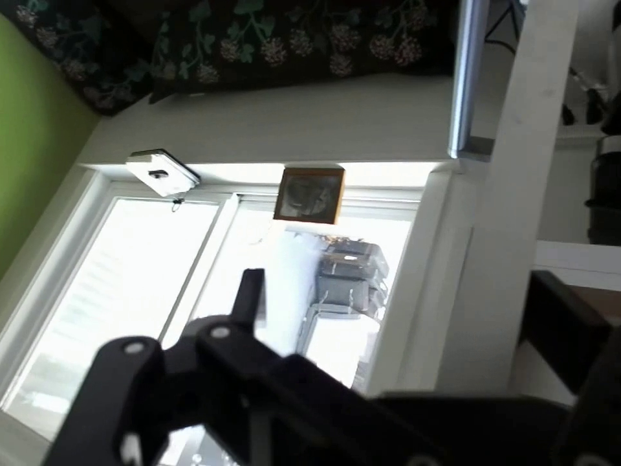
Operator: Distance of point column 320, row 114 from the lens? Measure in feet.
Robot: 4.3
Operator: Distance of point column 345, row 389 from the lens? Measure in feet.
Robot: 0.3
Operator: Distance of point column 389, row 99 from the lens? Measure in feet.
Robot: 4.1
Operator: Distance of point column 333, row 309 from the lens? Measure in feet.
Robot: 4.0
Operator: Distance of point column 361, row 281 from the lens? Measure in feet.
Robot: 3.9
